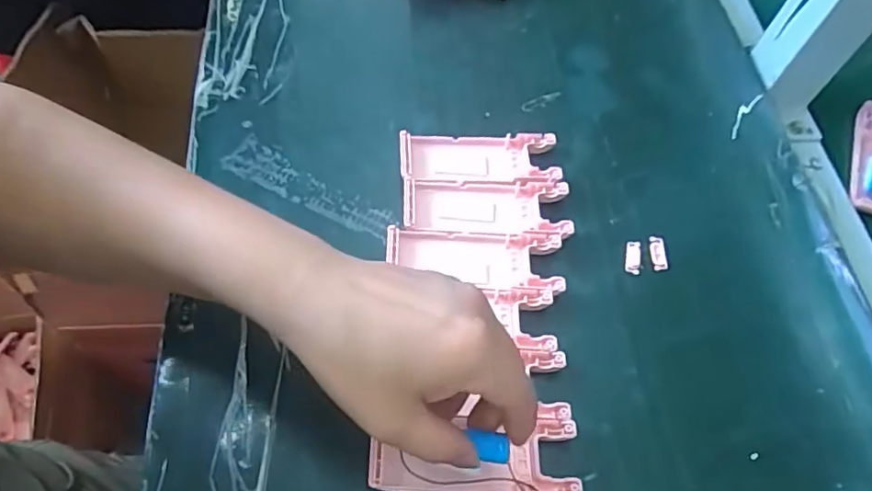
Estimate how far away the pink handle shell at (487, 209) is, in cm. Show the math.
Edge pixels: (402, 219), (568, 222)
Actual span ~ 10.6 cm
Span in the image = sqrt((568 - 402)**2 + (222 - 219)**2) = 166 px
Focal length ~ 570 px
Distance from the camera = focal length * actual span / span in the image = 570 * 10.6 / 166 = 36.4 cm
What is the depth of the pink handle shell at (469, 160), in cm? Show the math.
Edge pixels: (400, 168), (560, 171)
Actual span ~ 10.8 cm
Span in the image = sqrt((560 - 400)**2 + (171 - 168)**2) = 160 px
Distance from the camera = focal length * actual span / span in the image = 570 * 10.8 / 160 = 38.5 cm
